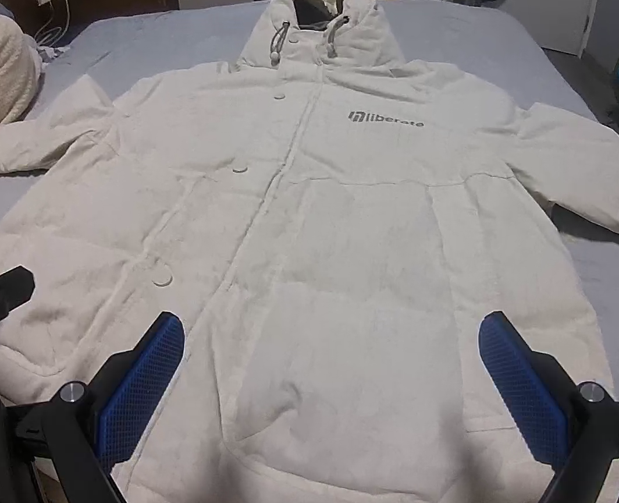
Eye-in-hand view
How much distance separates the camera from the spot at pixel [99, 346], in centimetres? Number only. 20.3
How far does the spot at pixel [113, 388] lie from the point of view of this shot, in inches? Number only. 2.8
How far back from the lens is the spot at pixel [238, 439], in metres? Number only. 0.162
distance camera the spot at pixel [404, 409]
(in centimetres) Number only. 16.7
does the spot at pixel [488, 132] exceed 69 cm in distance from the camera no
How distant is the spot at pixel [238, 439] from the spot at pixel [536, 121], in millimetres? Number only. 434
